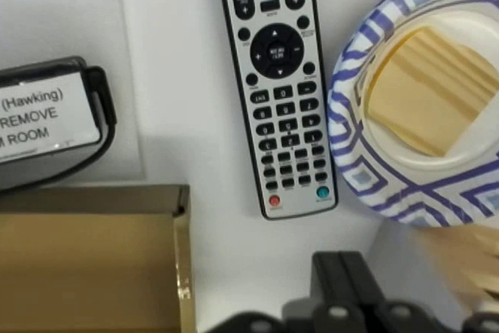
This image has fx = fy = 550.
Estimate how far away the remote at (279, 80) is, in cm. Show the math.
Actual size ≈ 5.0 cm
Endpoints: (239, 88), (322, 73)
Apparent size = √((322 − 239)² + (88 − 73)²) = 84 px
Distance = focal length × actual size ÷ apparent size = 550 × 5.0 ÷ 84 = 32.7 cm
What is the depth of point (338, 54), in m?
0.34
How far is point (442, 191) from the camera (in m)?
0.36
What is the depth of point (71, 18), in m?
0.32
